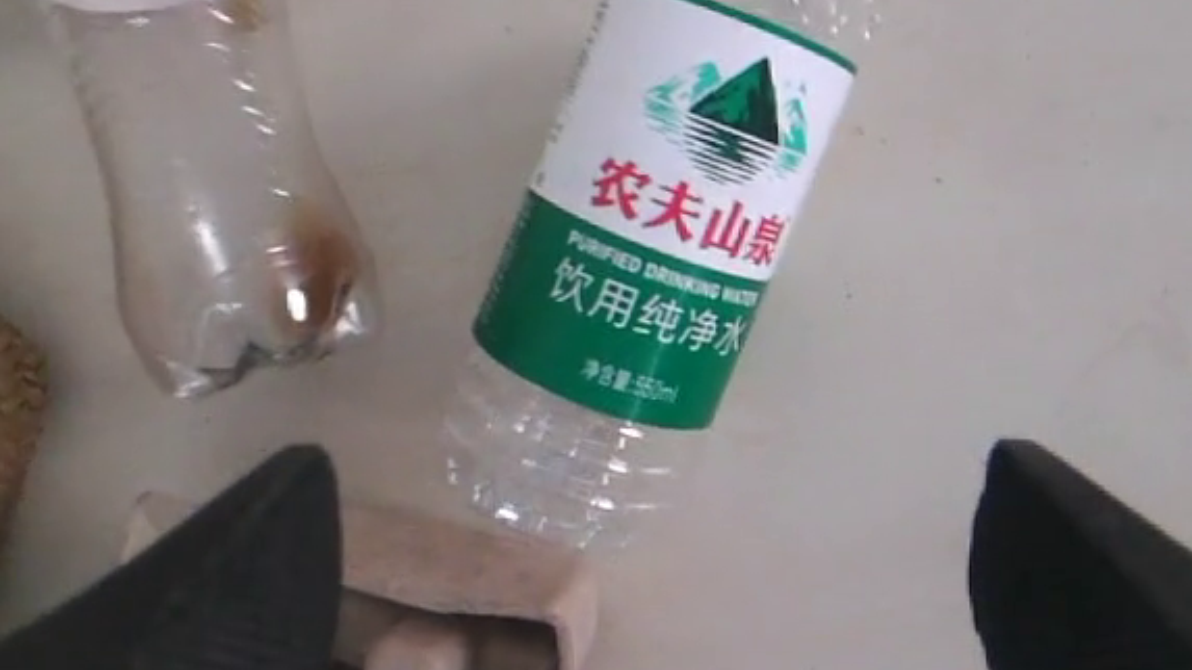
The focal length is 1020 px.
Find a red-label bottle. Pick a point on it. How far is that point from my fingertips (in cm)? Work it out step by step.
Where the fingertips would meet: at (658, 514), depth ≈ 12.0 cm
Red-label bottle: at (196, 121), depth ≈ 30.4 cm
Forward = object depth − fingertip depth = 30.4 − 12.0 = 18.4 cm
Right of the fingertips ≈ -13.7 cm
Down from the fingertips ≈ -6.7 cm
Total distance = √(forward² + right² + down²) = √(18.4² + (-13.7)² + (-6.7)²) = 23.9 cm
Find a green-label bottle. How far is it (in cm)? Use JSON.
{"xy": [679, 204], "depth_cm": 21.6}
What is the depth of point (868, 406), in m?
0.265
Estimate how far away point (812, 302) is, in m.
0.268
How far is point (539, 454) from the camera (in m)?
0.232
